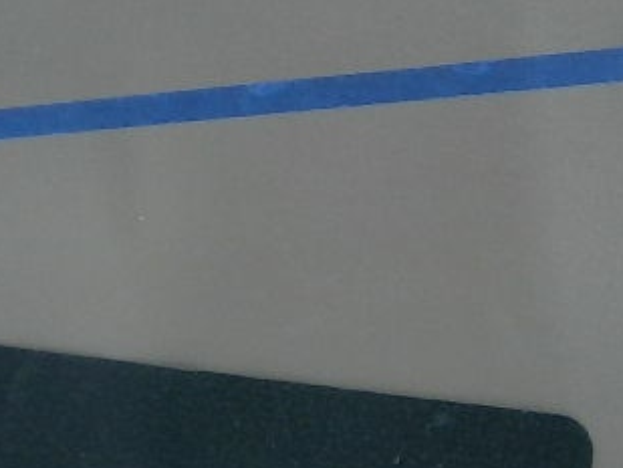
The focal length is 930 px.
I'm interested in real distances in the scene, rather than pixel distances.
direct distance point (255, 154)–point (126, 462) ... 109 mm.
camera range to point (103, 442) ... 309 mm.
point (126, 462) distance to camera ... 308 mm.
